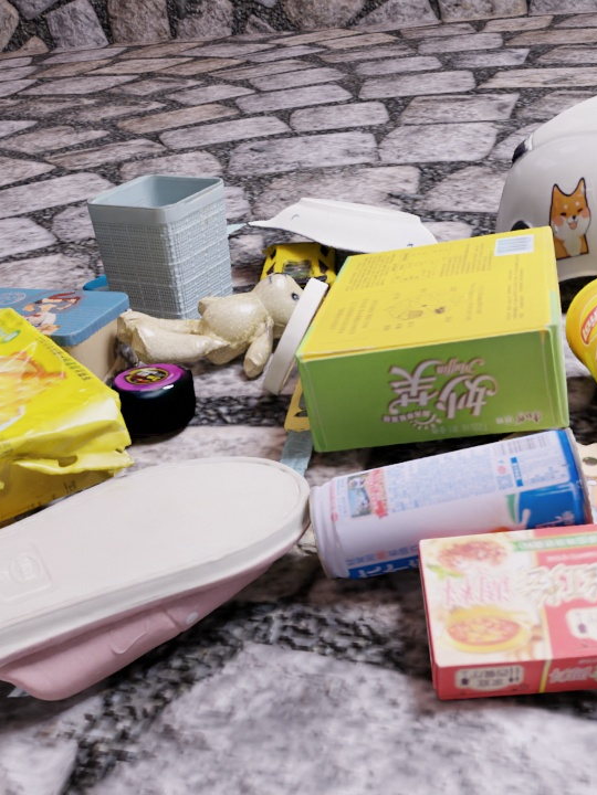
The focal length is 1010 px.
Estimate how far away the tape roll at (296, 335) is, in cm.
71.2
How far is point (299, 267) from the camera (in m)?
0.883
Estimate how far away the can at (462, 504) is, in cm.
51.0
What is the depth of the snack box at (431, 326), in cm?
68.4
